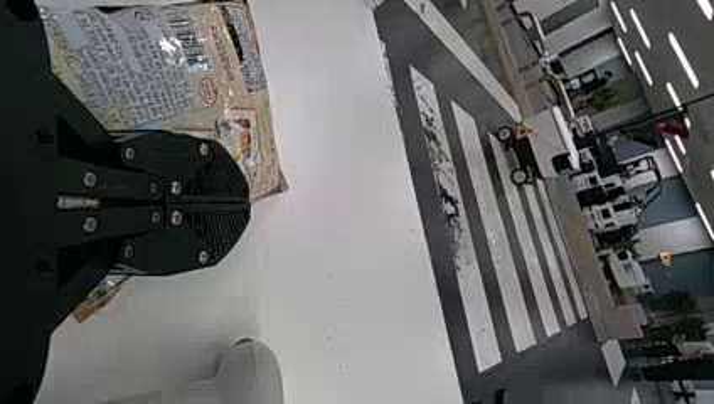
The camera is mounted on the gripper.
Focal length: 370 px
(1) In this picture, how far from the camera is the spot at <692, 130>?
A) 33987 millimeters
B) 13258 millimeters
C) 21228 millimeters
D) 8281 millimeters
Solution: D
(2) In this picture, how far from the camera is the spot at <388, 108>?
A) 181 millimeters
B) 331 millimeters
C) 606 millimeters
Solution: C
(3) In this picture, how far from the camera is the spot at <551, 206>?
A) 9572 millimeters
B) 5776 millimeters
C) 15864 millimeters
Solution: B
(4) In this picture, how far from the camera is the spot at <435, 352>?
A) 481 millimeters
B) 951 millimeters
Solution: A
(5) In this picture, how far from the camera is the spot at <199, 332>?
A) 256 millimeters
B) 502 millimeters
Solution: A
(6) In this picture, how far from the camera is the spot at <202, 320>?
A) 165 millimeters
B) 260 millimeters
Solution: B
